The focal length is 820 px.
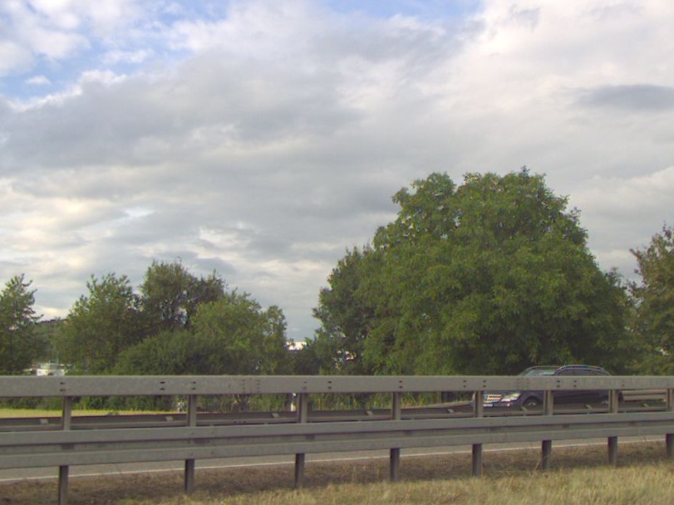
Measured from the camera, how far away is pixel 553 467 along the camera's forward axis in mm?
9771

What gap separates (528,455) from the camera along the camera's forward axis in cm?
1144

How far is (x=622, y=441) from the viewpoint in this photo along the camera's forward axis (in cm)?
1324

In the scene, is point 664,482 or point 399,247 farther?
point 399,247

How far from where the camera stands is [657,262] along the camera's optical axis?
34.2 m

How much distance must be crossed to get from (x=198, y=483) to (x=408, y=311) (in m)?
30.3

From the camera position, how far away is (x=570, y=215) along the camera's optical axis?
39940 millimetres

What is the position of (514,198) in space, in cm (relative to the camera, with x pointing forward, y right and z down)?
(3755, 785, -221)

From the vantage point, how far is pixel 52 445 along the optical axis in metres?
7.16

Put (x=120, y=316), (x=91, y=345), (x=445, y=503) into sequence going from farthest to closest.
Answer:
(x=120, y=316)
(x=91, y=345)
(x=445, y=503)

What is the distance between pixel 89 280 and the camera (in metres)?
67.5

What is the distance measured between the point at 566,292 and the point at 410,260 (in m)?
6.71

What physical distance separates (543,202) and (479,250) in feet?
17.0

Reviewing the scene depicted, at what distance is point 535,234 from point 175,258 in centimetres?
4670

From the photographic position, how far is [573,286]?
112 ft

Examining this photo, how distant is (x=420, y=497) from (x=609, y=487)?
1892mm

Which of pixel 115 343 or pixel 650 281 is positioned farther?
pixel 115 343

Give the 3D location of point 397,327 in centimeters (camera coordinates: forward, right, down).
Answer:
(3788, 277, 334)

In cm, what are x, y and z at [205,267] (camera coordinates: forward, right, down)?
(7342, -1190, 134)

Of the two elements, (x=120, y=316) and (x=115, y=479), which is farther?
(x=120, y=316)

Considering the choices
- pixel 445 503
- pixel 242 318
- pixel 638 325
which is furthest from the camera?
pixel 242 318

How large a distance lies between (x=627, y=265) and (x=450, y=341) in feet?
26.6

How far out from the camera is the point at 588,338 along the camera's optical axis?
35828 millimetres
